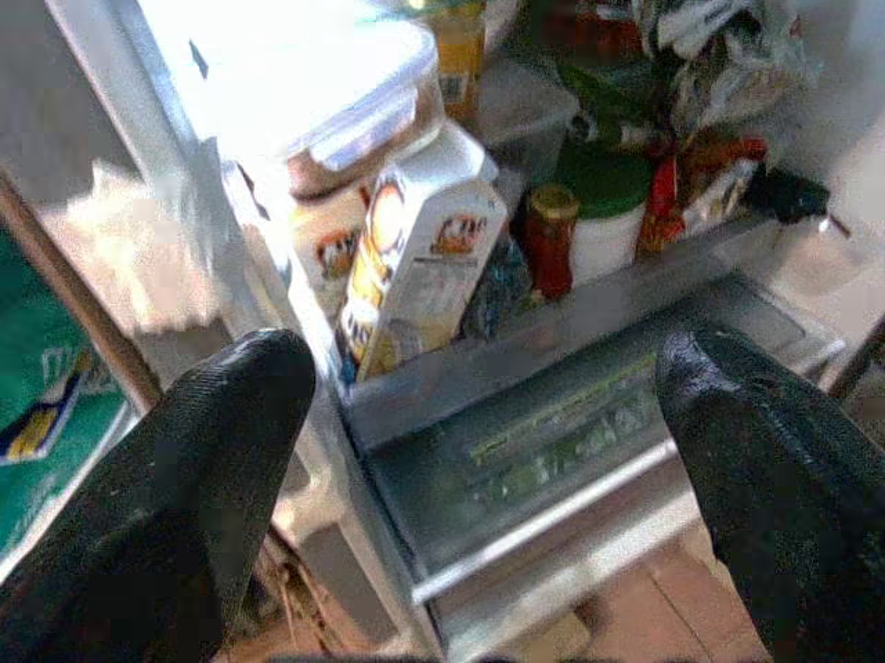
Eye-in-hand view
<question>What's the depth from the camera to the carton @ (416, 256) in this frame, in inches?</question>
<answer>In camera coordinates, the carton @ (416, 256) has a depth of 14.8 in.</answer>
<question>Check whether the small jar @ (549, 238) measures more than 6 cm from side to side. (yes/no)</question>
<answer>no</answer>
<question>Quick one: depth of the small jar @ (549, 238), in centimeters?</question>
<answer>The z-distance from the camera to the small jar @ (549, 238) is 44.3 cm.</answer>
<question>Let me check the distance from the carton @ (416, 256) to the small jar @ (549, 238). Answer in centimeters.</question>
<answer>The Euclidean distance from the carton @ (416, 256) to the small jar @ (549, 238) measures 12.3 cm.</answer>
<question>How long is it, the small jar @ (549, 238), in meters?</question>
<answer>At its longest, the small jar @ (549, 238) measures roughly 0.094 m.</answer>
